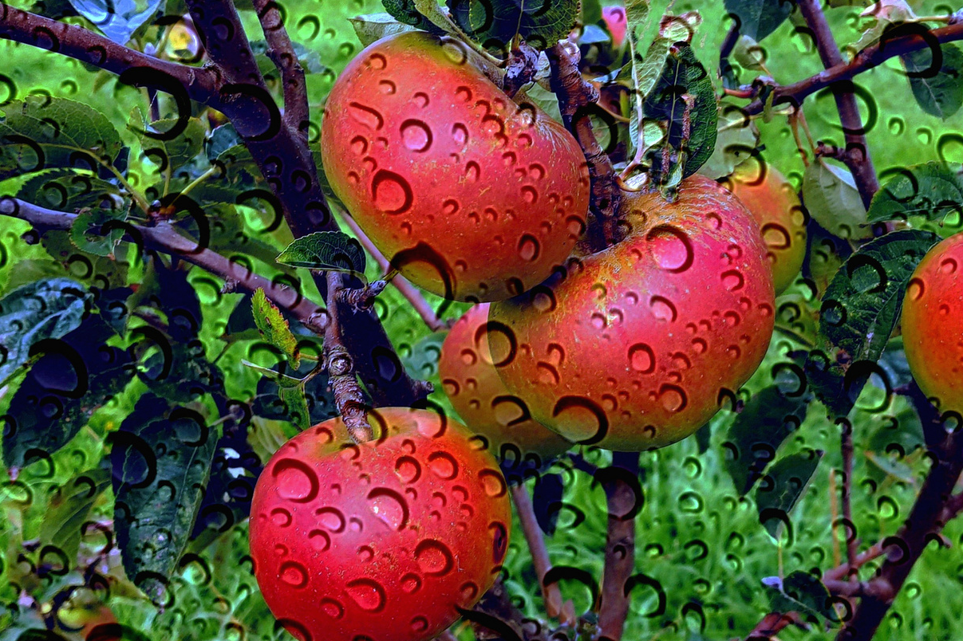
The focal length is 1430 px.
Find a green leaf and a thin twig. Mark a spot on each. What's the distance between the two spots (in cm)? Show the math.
Green leaf: pixel (158, 487), depth: about 41.8 cm
Thin twig: pixel (540, 555), depth: about 51.8 cm
Offset across the image: about 11.7 cm
Depth offset = 51.8 - 41.8 = 10.0 cm
Total distance = sqrt(offset across the image^2 + depth offset^2) = sqrt(11.7^2 + 10.0^2) = 15.4 cm
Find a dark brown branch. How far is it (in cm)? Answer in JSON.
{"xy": [150, 241], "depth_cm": 41.4}
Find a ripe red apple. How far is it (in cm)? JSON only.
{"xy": [644, 324], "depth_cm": 34.3}
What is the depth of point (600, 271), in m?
0.35
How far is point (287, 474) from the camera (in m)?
0.36
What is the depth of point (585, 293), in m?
0.35
